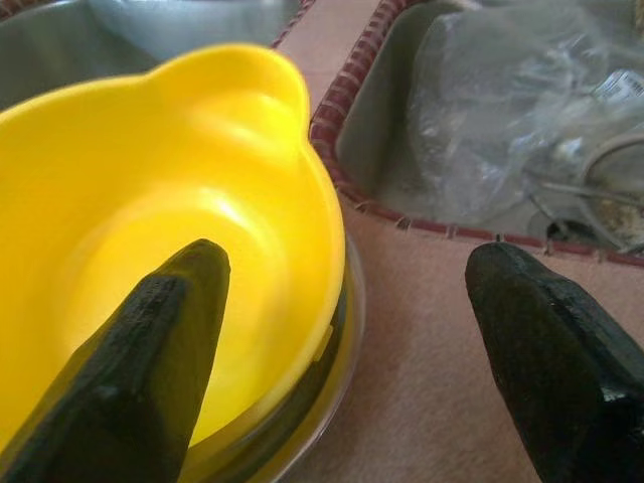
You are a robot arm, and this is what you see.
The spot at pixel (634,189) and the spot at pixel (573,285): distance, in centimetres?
39 centimetres
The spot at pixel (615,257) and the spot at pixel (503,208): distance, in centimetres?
23 centimetres
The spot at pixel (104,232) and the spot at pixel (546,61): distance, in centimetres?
41 centimetres
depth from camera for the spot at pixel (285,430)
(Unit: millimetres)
103 millimetres
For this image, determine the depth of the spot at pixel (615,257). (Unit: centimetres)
17 centimetres
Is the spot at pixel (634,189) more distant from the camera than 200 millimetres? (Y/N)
Y
